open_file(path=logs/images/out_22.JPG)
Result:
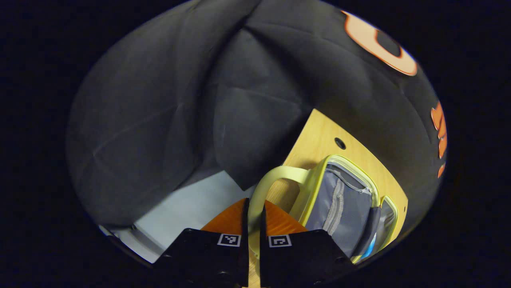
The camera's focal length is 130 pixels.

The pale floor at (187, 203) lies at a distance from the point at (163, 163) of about 41.3 centimeters.
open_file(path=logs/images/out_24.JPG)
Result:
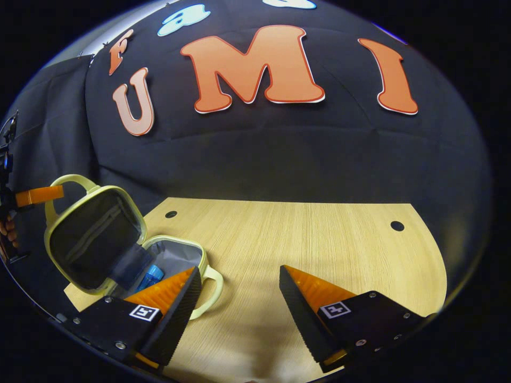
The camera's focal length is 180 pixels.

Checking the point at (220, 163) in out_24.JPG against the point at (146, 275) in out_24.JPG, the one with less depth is the point at (146, 275) in out_24.JPG.
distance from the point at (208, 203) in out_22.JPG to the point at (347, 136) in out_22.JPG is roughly 88.8 centimeters
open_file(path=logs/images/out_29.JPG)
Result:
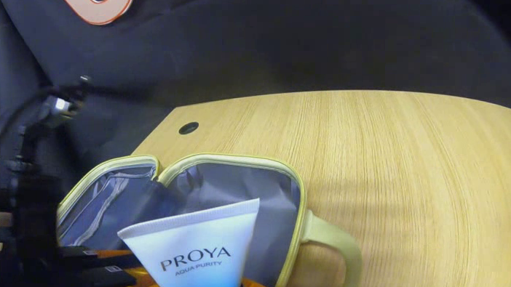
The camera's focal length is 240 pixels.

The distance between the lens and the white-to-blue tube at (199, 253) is 8.9 centimeters.
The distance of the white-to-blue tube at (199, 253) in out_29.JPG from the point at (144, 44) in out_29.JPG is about 53.4 centimeters.
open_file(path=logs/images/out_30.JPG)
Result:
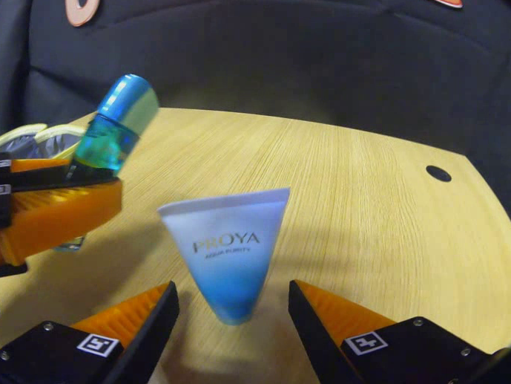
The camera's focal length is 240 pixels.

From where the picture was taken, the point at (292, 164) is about 33.3 centimeters away.
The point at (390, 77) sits 34.0 centimeters from the camera.
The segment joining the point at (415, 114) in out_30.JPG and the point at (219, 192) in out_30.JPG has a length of 41.4 centimeters.
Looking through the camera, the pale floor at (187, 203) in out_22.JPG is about 67.7 centimeters away.
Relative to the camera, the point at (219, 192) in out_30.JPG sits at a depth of 28.2 centimeters.
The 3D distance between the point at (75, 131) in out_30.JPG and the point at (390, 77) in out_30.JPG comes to 57.6 centimeters.
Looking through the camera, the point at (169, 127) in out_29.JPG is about 57.0 centimeters away.
